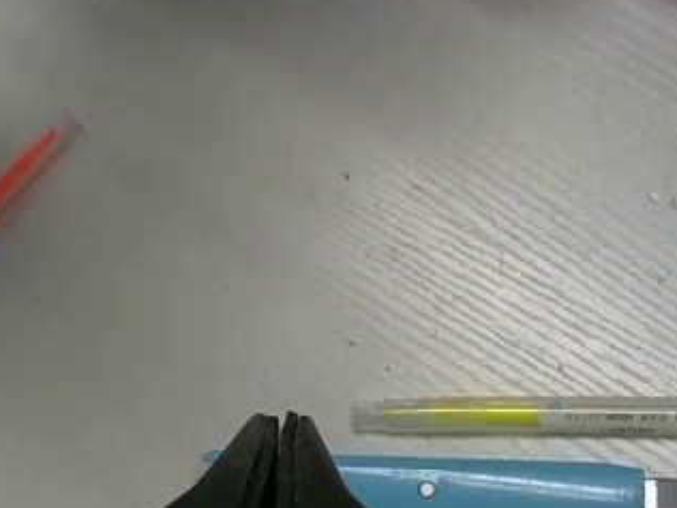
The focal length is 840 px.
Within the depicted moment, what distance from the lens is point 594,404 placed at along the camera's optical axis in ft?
0.742

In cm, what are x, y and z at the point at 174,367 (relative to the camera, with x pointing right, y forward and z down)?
(-5.2, 26.2, 3.6)

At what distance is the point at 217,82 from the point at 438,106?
0.077 meters

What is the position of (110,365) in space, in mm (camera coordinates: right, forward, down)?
(-74, 268, 36)

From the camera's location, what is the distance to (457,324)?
24.6 cm

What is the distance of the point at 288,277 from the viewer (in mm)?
263

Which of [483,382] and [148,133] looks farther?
[148,133]

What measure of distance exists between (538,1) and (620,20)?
0.084ft

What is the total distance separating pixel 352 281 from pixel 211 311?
0.046 metres

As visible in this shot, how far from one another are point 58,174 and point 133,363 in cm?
7.7

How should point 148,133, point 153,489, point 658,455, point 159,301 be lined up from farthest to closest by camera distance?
1. point 148,133
2. point 159,301
3. point 153,489
4. point 658,455

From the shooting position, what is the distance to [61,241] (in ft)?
0.942

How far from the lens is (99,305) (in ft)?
0.905

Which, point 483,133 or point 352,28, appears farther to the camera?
point 352,28

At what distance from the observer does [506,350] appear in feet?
0.788

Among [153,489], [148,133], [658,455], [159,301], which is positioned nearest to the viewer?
[658,455]

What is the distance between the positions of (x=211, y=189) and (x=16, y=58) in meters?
0.100

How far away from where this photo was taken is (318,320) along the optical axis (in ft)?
0.842

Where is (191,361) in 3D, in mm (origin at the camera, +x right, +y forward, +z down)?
(-46, 262, 34)

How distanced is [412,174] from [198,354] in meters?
0.087

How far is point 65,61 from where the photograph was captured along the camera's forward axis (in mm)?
311

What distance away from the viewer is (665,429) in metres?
0.220

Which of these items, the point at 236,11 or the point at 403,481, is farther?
the point at 236,11
